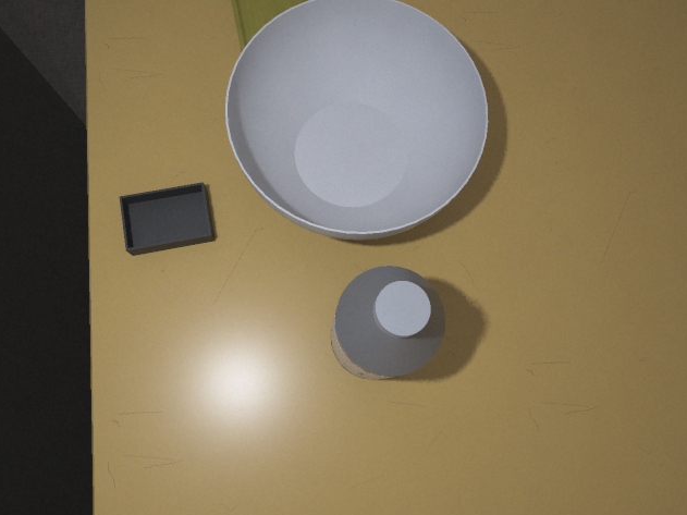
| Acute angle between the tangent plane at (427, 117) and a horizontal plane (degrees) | 46 |
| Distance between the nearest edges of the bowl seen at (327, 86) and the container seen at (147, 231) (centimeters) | 5 |
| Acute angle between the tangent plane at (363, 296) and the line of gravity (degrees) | 33 |
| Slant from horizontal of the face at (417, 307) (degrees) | 0 |
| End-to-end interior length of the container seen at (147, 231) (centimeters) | 7 |
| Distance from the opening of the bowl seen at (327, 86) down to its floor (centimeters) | 8 |
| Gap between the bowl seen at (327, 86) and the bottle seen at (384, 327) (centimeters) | 3 |
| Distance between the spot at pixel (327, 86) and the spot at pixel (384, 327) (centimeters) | 28 |
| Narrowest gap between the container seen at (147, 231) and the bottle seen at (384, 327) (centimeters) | 12 |
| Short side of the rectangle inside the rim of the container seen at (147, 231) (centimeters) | 4 |
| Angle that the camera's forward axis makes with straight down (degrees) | 14 |
